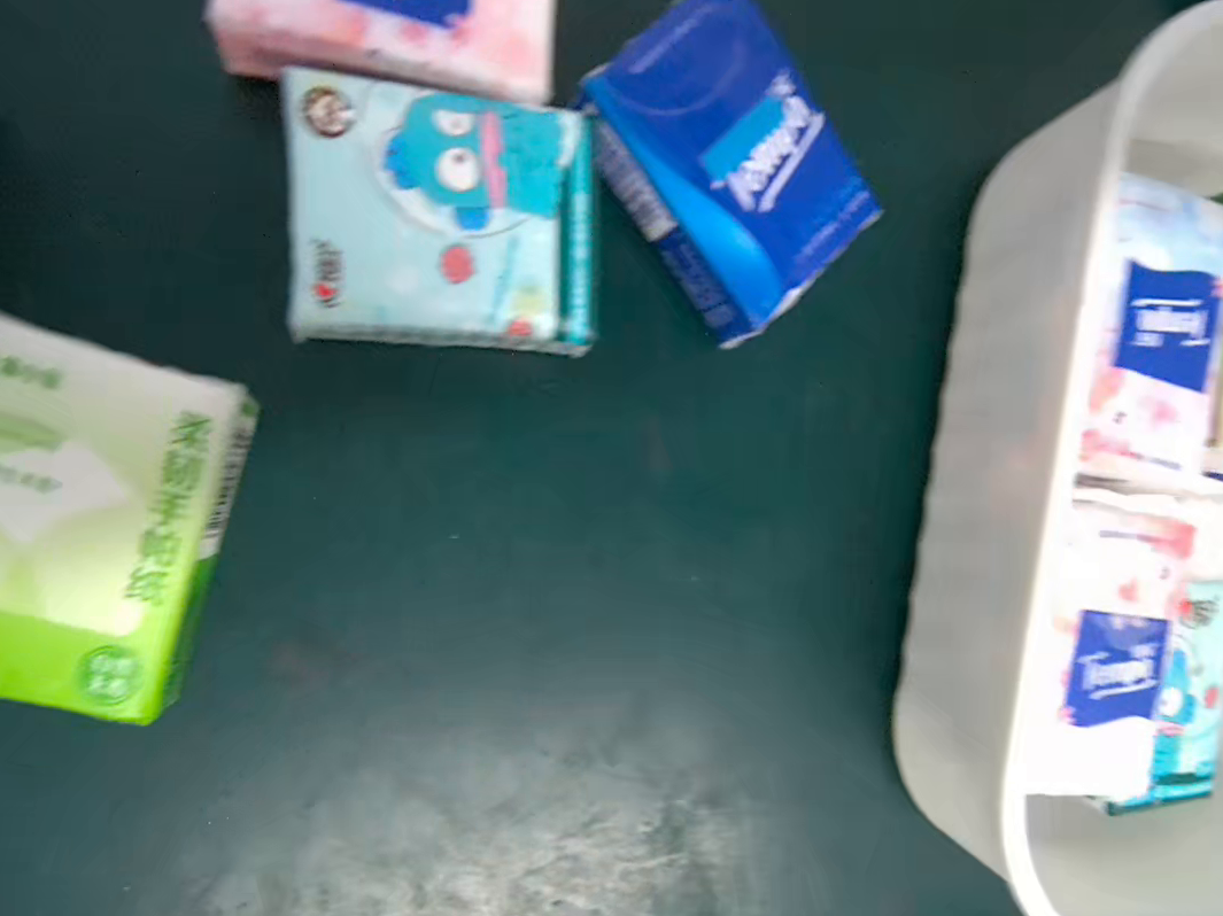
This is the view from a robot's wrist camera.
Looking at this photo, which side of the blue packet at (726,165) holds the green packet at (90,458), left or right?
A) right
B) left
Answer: B)
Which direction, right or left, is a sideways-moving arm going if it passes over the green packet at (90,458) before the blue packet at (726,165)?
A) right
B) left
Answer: A)
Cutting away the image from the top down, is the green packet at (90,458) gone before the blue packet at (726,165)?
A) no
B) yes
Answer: A)
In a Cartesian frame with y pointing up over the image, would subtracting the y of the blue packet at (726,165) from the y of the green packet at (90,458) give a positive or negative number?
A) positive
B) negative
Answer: B)
